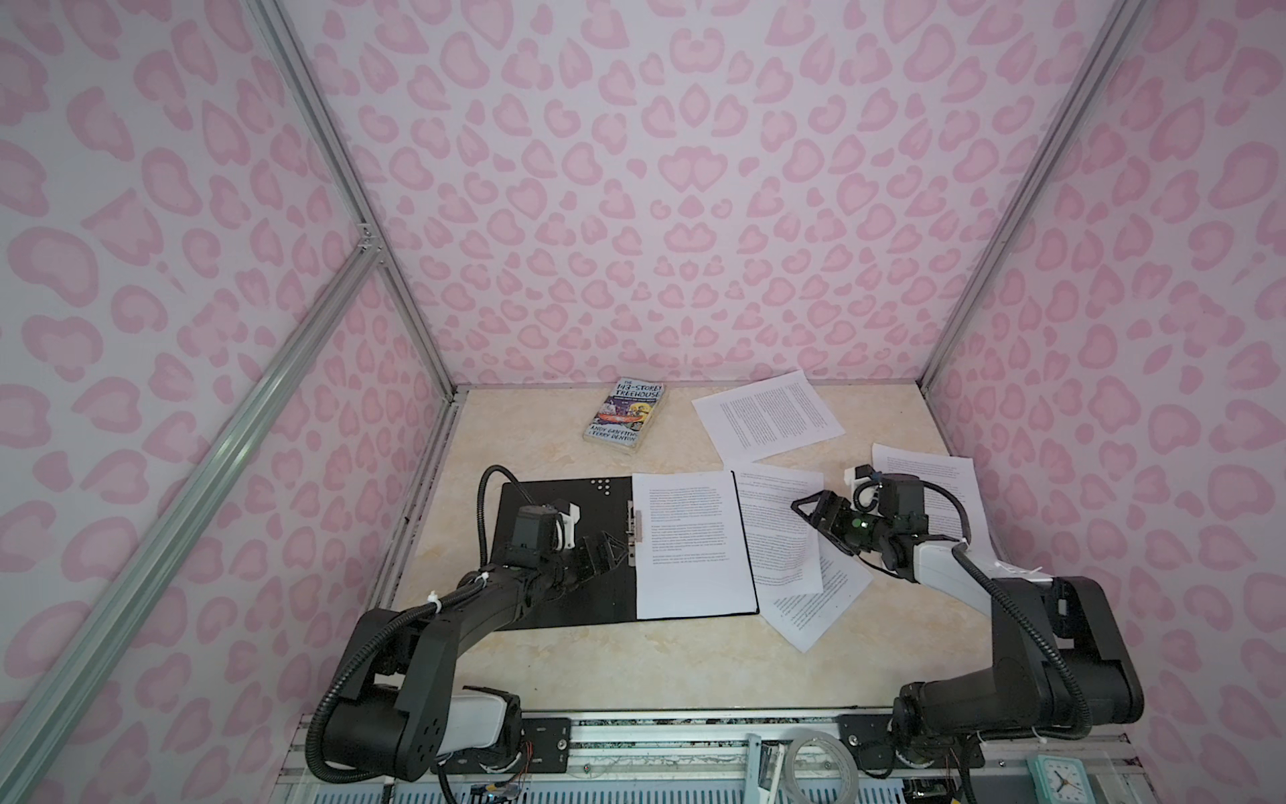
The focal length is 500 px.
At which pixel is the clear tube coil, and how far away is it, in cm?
(794, 792), 71.2 cm
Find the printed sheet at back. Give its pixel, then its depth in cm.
(778, 413), 118.1 cm
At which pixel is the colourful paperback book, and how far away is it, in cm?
(621, 418), 113.3 cm
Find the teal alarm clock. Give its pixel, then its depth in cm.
(1055, 778), 69.8 cm
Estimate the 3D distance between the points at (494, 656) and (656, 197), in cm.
85.9
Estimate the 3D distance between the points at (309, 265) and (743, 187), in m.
0.75
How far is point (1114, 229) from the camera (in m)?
0.77
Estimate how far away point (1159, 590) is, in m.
0.70
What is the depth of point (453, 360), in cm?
120.3
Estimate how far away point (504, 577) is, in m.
0.64
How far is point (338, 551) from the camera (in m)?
0.88
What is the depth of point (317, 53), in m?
0.75
